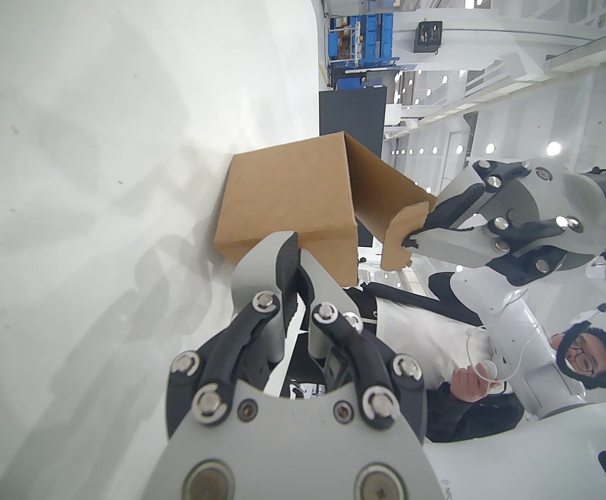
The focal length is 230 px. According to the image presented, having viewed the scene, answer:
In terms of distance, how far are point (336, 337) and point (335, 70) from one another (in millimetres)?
7331

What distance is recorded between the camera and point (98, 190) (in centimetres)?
7.7

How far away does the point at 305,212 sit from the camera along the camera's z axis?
12.6 cm

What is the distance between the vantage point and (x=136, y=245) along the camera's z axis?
93 mm

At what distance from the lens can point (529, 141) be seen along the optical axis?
440.0cm

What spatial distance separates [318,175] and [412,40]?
7.85 metres

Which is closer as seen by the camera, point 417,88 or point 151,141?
point 151,141

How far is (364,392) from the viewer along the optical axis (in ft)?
0.20

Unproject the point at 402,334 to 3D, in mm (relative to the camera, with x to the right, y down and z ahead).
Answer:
(350, 263, 730)

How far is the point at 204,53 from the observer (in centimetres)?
12.7

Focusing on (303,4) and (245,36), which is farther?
(303,4)

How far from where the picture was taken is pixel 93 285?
77 millimetres

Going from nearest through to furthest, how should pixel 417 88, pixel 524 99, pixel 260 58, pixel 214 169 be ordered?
pixel 214 169 < pixel 260 58 < pixel 524 99 < pixel 417 88

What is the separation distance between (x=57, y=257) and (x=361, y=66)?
744.3 centimetres

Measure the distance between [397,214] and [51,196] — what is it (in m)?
0.14

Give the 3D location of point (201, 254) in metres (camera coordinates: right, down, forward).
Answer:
(-0.057, 0.001, 0.137)

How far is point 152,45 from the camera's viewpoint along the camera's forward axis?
92mm

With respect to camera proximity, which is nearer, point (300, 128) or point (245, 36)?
point (245, 36)

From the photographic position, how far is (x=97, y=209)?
0.252 feet

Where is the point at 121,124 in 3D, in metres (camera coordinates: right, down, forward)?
(-0.068, -0.050, 0.083)

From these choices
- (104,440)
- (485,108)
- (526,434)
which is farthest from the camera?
(485,108)

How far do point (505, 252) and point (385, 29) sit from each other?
24.728ft

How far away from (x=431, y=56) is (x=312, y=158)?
25.538 ft
